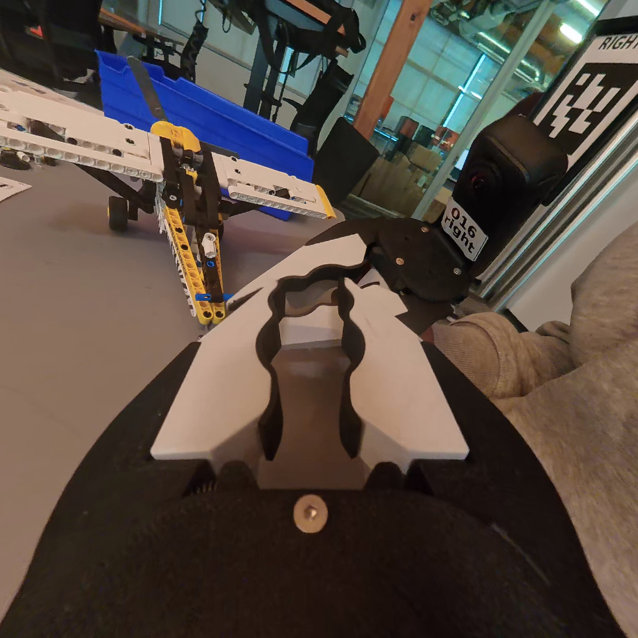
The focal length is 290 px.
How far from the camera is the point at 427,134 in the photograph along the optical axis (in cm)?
475.6

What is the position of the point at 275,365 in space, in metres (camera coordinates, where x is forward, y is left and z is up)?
(0.233, 0.034, -0.036)

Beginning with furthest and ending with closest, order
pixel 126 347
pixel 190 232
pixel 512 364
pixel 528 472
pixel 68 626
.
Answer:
1. pixel 512 364
2. pixel 190 232
3. pixel 126 347
4. pixel 528 472
5. pixel 68 626

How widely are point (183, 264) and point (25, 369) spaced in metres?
0.102

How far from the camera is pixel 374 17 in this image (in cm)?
448.6

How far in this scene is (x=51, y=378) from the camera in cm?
15.8

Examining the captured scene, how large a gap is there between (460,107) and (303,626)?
21.048ft

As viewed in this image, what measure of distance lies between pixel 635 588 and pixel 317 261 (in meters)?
0.208

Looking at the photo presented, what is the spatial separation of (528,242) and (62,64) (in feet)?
11.733

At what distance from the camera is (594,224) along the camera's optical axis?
2227mm

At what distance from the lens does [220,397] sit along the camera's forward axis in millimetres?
76

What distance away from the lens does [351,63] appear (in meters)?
4.289

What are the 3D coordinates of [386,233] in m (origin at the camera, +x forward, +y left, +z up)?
(0.208, -0.048, 0.061)

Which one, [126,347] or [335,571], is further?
[126,347]

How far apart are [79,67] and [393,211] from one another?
148.48 inches

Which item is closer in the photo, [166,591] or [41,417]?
[166,591]

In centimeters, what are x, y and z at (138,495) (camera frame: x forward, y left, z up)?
(5.6, 3.4, -3.4)

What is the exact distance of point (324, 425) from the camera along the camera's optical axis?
0.208 m

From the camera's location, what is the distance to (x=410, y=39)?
214.1cm

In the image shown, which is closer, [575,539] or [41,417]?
[575,539]

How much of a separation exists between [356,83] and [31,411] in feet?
18.365

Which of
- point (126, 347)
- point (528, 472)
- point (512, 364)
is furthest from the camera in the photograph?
point (512, 364)

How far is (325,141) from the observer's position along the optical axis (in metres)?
2.582
